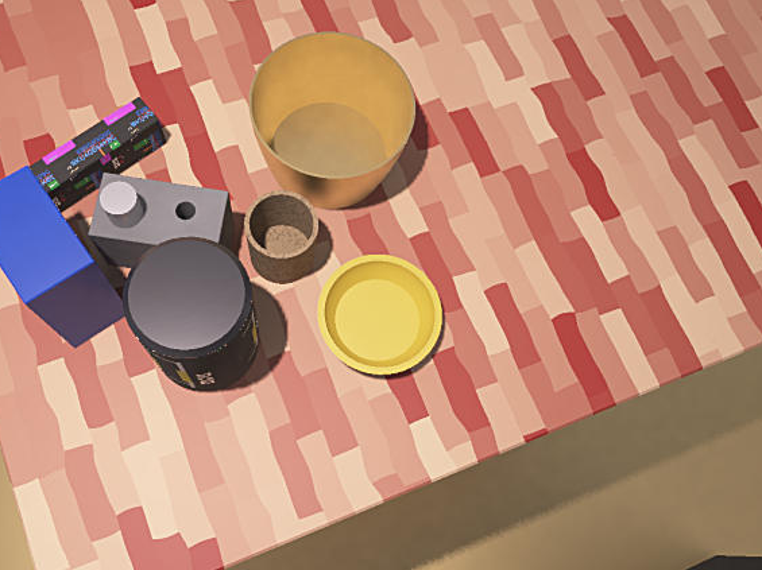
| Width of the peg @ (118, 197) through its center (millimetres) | 23 mm |
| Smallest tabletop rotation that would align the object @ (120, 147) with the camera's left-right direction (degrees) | 41° |
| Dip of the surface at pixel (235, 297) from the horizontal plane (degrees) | 0° |
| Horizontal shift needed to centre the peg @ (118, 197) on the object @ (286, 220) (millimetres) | 103 mm |
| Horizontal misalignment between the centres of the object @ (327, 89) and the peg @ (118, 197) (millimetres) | 157 mm |
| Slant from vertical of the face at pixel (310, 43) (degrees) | 5° |
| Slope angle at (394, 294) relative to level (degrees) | 0° |
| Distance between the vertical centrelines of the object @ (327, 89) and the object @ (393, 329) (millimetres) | 139 mm |
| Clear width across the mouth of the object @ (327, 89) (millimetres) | 111 mm |
